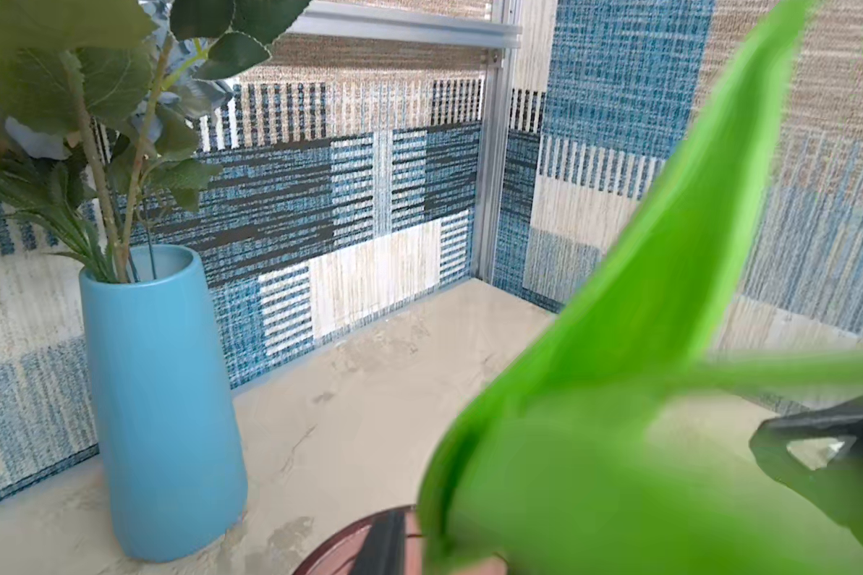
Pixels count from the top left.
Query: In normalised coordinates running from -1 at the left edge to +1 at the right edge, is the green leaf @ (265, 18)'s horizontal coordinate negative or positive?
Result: negative
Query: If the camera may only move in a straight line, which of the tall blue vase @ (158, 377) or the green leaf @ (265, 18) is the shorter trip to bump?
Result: the green leaf
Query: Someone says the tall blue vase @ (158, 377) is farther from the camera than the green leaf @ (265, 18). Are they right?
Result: yes
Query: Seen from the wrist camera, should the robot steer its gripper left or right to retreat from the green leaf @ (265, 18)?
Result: right
